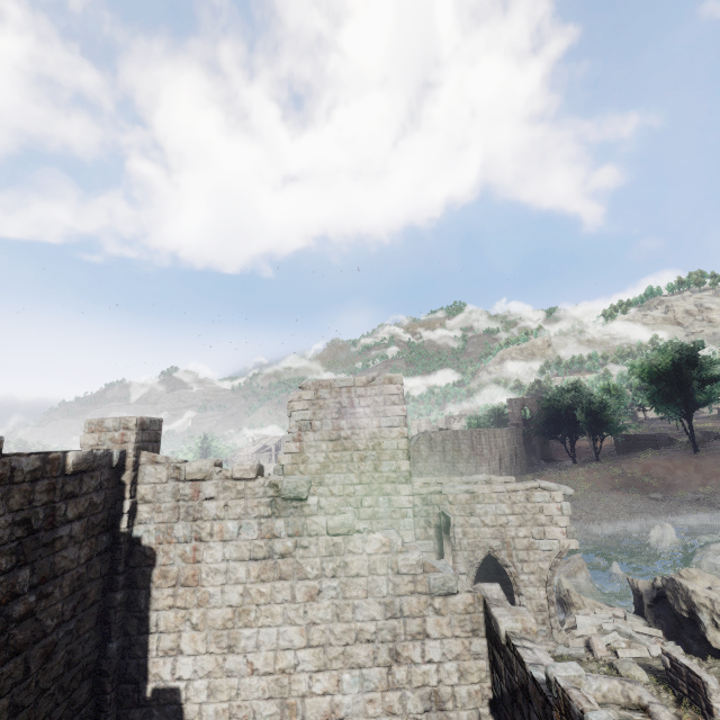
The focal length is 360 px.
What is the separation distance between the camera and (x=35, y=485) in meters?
6.59

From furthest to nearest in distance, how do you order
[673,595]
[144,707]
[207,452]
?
1. [207,452]
2. [673,595]
3. [144,707]

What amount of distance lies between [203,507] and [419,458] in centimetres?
3659

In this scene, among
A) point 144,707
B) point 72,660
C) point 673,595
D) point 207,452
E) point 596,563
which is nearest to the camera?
point 72,660

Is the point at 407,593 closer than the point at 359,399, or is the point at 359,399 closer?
the point at 407,593

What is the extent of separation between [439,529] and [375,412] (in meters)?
5.21

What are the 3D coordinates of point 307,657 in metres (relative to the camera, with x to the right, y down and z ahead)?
(-1.20, 6.85, 8.29)

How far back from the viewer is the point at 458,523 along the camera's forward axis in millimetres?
14055

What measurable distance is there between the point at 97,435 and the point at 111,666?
5.12 m

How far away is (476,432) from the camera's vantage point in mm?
39250

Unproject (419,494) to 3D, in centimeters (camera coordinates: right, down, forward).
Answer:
(236, 538, 1441)

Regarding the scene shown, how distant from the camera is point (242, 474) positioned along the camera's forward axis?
913 cm

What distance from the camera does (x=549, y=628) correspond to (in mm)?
12977

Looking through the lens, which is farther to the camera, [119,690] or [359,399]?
[359,399]

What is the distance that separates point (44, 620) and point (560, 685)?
8.69 m

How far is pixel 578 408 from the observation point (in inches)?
1770

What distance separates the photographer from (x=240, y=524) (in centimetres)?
891

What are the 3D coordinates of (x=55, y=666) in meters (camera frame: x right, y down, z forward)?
(-5.78, 5.82, 6.84)

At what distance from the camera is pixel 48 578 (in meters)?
6.79

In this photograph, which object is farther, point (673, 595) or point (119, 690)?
point (673, 595)

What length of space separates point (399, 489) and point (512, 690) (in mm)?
6714

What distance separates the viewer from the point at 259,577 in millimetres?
8648

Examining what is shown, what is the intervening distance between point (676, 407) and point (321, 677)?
1836 inches
